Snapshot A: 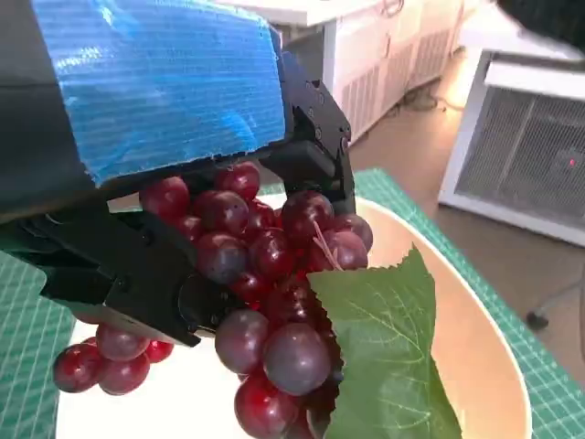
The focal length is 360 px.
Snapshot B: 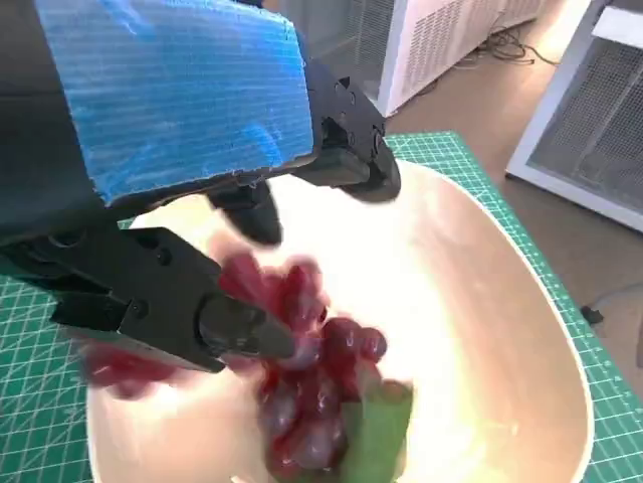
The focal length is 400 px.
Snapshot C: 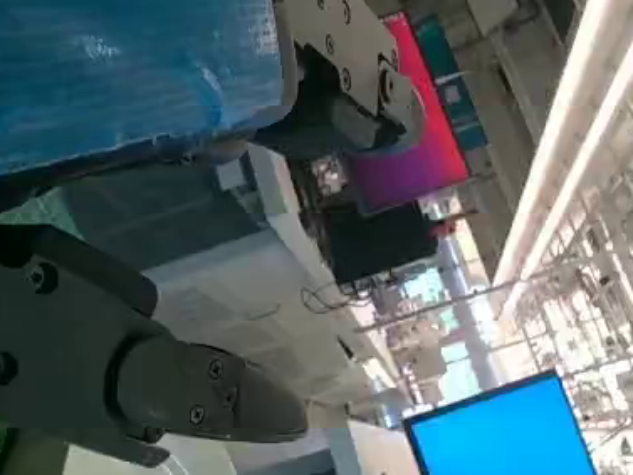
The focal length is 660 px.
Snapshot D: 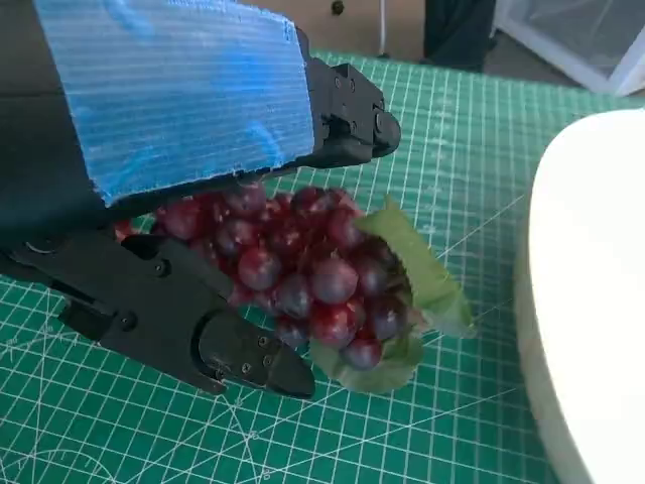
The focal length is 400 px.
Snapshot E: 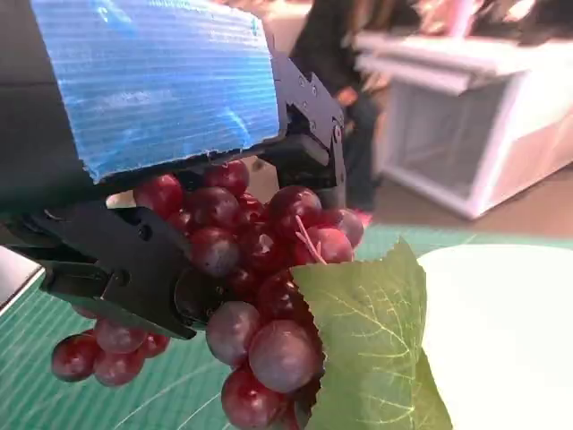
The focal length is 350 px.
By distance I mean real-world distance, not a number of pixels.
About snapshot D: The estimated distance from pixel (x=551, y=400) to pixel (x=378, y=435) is 7 centimeters.
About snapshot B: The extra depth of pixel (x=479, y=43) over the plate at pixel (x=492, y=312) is 208 centimeters.
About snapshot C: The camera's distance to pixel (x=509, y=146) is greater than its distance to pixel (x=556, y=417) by 387 centimeters.
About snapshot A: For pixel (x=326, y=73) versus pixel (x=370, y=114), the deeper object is pixel (x=370, y=114).
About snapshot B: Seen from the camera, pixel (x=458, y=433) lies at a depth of 21 centimeters.
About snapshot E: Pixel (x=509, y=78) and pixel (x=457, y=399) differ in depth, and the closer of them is pixel (x=457, y=399).
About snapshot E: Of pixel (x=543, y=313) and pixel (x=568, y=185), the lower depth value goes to pixel (x=543, y=313).
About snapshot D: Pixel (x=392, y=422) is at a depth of 17 centimeters.
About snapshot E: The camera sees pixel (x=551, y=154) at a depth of 195 centimeters.
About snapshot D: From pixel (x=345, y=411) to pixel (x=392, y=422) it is 2 centimeters.
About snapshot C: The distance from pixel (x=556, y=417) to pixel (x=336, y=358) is 198 centimeters.
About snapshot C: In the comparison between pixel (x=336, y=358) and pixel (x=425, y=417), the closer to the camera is pixel (x=425, y=417).
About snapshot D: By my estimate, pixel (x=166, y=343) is 8 centimeters from the camera.
